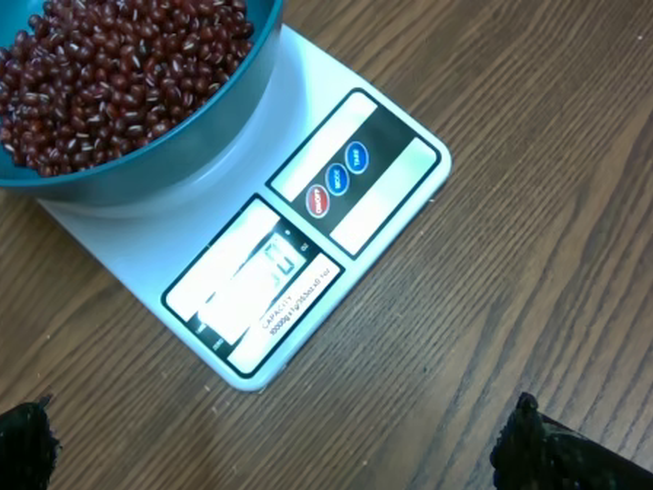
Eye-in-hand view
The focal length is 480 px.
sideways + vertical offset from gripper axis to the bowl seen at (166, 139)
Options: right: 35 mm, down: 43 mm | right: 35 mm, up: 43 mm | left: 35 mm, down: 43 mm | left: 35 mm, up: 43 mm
left: 35 mm, up: 43 mm
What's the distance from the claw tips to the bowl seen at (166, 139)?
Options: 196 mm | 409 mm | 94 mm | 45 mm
94 mm
